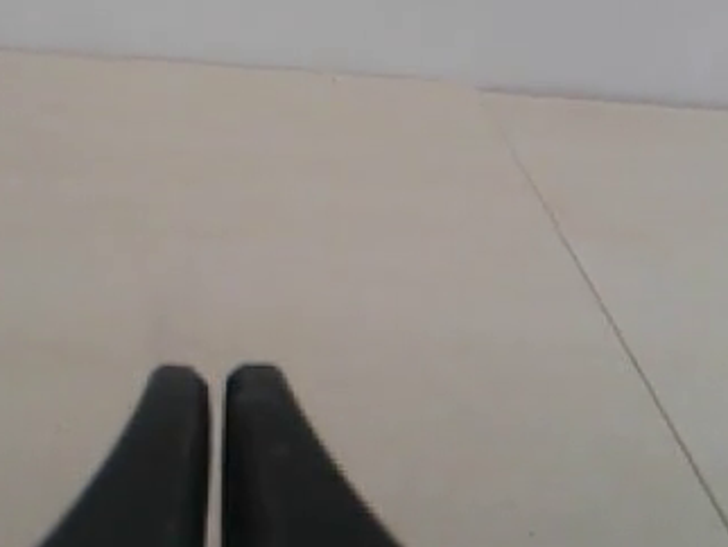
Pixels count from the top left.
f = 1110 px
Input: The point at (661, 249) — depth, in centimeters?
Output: 70.4 cm
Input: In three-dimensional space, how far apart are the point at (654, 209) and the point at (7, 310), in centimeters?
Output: 41.6 cm
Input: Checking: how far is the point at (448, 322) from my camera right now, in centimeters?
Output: 60.3 cm
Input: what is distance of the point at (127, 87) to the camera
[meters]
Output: 0.675 m
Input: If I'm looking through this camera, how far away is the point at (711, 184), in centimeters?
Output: 77.6 cm
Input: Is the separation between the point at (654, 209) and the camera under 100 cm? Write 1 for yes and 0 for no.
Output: 1
